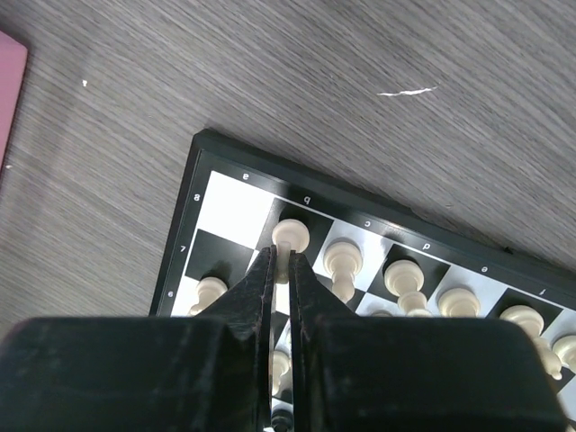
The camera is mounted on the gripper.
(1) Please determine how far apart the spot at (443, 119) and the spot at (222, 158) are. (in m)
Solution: Roughly 0.105m.
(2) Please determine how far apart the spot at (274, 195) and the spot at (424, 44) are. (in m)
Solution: Roughly 0.095m.
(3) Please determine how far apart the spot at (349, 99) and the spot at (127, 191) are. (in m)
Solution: Roughly 0.130m.
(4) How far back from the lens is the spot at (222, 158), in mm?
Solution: About 166mm from the camera.
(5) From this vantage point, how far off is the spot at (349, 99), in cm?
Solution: The spot at (349, 99) sits about 16.6cm away.
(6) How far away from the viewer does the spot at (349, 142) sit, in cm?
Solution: Close to 17.3cm.
